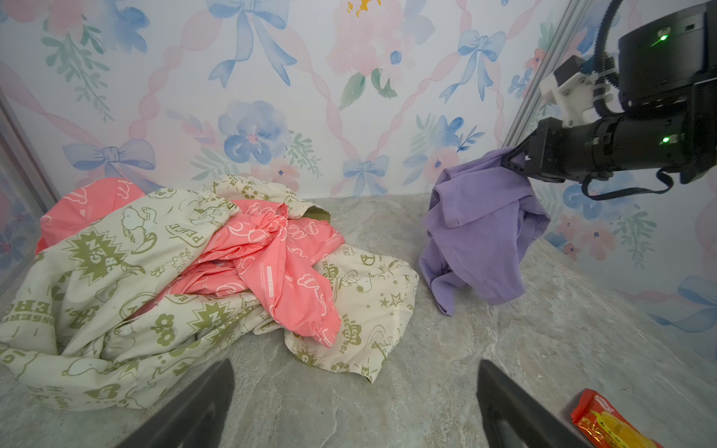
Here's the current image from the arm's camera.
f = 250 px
Q1. How far away from the viewer does the cloth at pixel <486, 218> sit?
[A] 1.330 meters
[B] 0.390 meters
[C] 2.456 meters
[D] 0.720 meters
A1. B

Q2. What's the sideways correction so the jaws line up with the cloth at pixel <486, 218>?
[A] right: 0.213 meters
[B] left: 0.213 meters
A2. A

